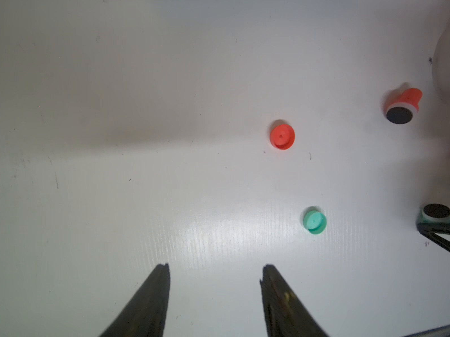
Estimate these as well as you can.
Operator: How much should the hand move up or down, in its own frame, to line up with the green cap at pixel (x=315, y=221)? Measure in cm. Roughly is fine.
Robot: The TCP, moving up or down in gripper coordinates to center on the green cap at pixel (x=315, y=221), needs to go 7 centimetres down.
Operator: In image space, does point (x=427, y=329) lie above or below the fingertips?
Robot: In the 2D image, point (x=427, y=329) is below the fingertips.
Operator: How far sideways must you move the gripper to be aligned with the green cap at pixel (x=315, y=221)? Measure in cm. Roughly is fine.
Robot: It comes to 12 centimetres to the right.
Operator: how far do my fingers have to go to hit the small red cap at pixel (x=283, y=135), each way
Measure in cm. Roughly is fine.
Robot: The small red cap at pixel (x=283, y=135) is 8 centimetres to the right, 2 centimetres up and 14 centimetres forward.
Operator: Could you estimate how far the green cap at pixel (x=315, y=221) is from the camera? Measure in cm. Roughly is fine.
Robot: Around 23 centimetres.
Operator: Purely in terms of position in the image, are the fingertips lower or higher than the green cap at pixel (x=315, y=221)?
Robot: The fingertips are lower in the image.
